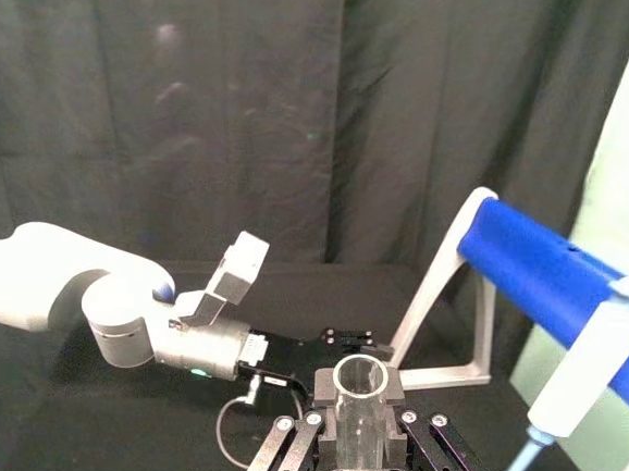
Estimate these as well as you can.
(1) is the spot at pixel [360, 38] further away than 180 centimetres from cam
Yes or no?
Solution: No
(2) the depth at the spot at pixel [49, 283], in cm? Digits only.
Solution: 40.7
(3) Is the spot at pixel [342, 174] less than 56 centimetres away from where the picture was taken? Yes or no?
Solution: No
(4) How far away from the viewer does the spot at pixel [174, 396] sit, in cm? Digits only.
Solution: 51.1
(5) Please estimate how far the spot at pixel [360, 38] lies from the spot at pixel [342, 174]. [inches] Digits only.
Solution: 9.3
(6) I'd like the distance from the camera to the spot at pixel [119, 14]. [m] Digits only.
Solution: 0.665
